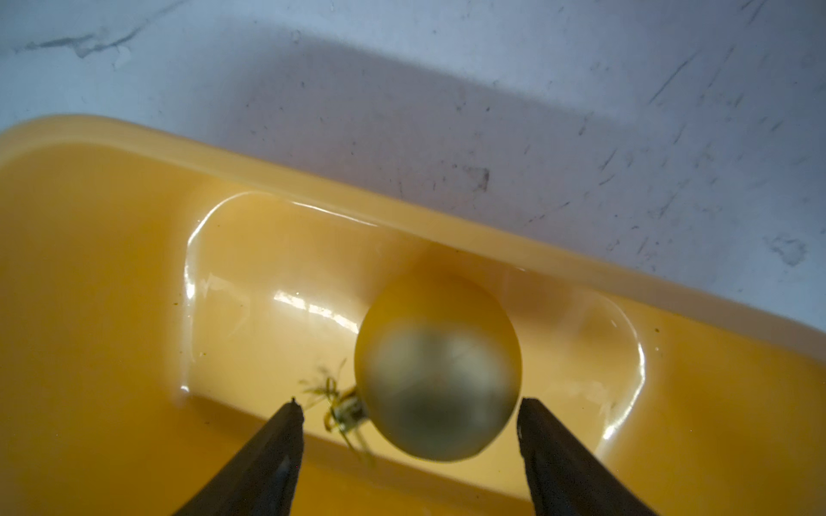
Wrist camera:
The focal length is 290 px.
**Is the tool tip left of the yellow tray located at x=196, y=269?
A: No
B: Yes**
A

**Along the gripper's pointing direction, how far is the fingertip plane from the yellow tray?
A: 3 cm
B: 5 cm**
B

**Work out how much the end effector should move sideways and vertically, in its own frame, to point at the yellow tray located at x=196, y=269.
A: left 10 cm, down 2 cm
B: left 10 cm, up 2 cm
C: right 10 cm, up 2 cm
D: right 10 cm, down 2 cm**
B

